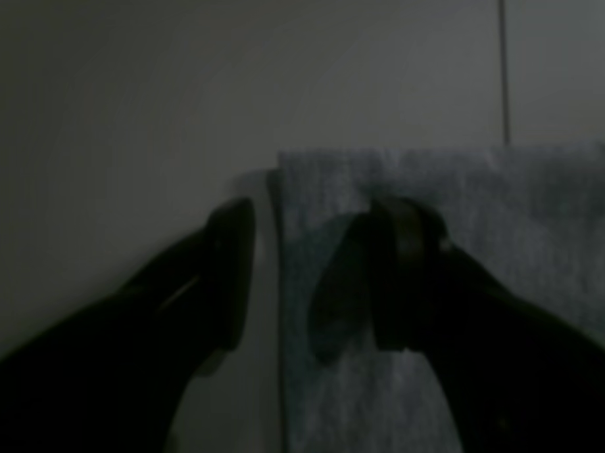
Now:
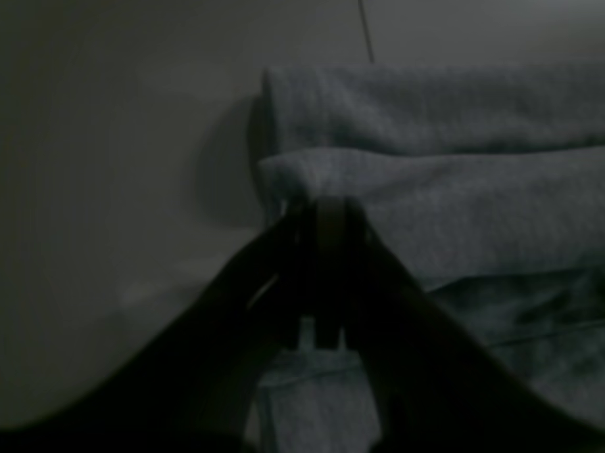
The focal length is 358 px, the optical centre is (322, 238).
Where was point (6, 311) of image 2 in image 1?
out of view
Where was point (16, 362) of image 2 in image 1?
out of view
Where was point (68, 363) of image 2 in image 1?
out of view
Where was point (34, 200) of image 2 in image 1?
out of view
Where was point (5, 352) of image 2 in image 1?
out of view
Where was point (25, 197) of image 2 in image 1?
out of view
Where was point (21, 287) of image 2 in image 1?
out of view
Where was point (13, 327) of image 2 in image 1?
out of view
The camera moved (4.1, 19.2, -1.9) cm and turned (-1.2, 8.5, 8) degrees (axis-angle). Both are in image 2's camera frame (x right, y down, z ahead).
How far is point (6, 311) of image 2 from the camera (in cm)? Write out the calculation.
Same point in image 1: out of view, so can't triangulate
Estimated depth ~ 13.9 cm
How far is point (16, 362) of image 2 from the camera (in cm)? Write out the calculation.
Same point in image 1: out of view, so can't triangulate
Estimated depth ~ 14.0 cm
